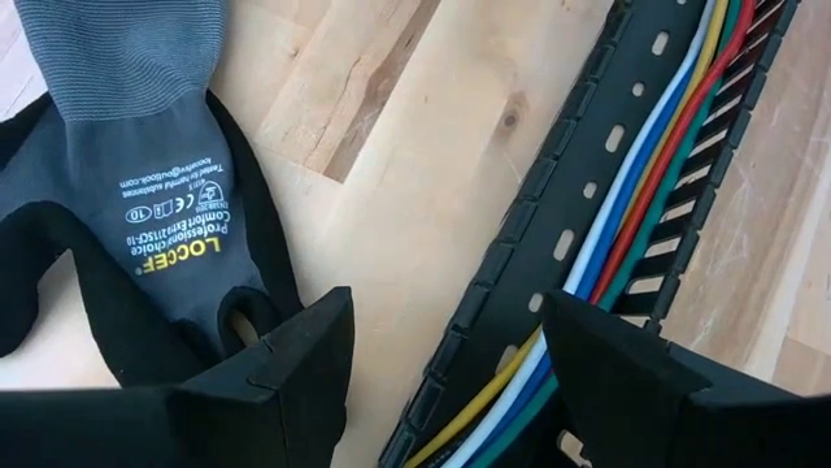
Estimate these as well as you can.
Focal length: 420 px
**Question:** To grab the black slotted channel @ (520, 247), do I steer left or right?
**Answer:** The black slotted channel @ (520, 247)? right.

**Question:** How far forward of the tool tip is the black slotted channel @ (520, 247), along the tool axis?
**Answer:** 5.6 cm in the pointing direction.

